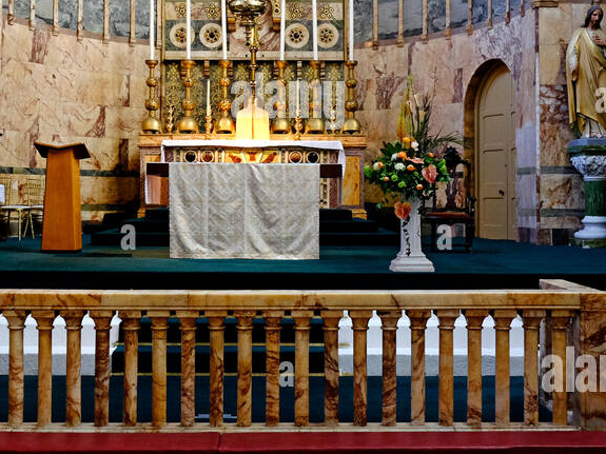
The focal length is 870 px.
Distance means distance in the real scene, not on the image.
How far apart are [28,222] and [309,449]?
9.66 m

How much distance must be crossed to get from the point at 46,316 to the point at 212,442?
3.58ft

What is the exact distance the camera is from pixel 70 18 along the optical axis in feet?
47.4

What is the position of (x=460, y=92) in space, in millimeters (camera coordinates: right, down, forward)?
(2608, -2254, 14321)

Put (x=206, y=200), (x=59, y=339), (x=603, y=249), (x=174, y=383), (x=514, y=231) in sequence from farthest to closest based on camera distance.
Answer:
(x=514, y=231), (x=603, y=249), (x=206, y=200), (x=59, y=339), (x=174, y=383)

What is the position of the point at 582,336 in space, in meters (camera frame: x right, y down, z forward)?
(1.49, 0.58, 4.71)

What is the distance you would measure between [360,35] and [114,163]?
502 cm

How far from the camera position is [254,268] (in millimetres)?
7660

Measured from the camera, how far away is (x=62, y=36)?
1427 centimetres

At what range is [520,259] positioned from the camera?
9.32m

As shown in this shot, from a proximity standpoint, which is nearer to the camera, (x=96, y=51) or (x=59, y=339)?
(x=59, y=339)

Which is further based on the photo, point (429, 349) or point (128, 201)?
point (128, 201)

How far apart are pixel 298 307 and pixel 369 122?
1110cm

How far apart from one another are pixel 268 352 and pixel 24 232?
9.40 metres

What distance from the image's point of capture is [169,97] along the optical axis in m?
15.3

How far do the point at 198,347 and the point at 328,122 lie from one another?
813cm

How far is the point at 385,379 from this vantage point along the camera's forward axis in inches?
188

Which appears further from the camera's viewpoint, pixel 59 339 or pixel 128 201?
pixel 128 201

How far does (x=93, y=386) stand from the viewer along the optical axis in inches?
238

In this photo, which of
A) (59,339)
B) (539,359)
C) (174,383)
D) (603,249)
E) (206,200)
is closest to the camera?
(539,359)

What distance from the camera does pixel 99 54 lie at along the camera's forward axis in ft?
48.8

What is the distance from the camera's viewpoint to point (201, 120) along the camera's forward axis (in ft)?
49.2

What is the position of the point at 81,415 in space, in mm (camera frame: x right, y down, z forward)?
(-1299, 1096, 5165)
